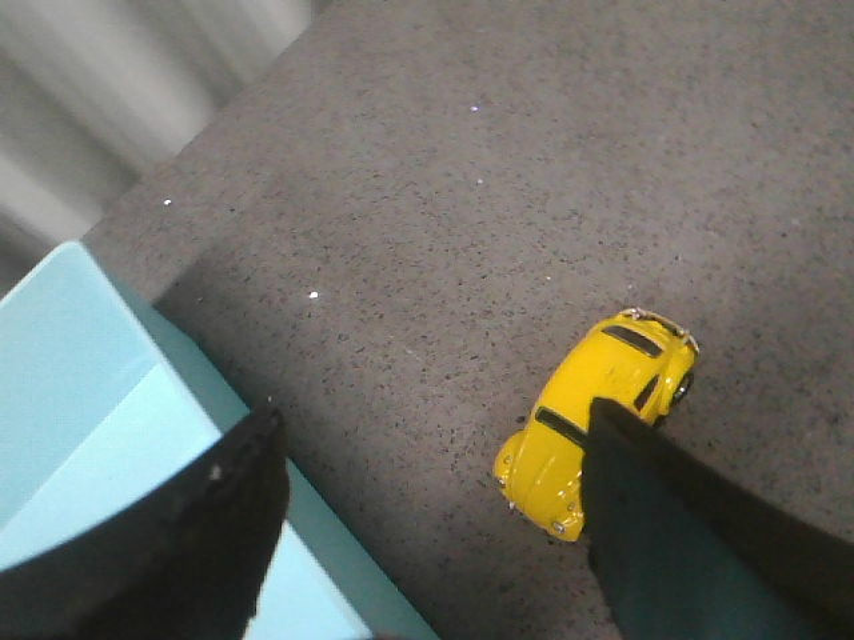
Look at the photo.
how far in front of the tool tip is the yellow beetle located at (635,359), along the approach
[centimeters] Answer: approximately 15.0 centimeters
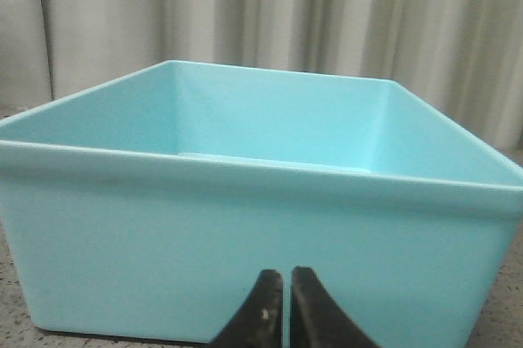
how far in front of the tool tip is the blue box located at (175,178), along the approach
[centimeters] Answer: approximately 7.6 centimeters
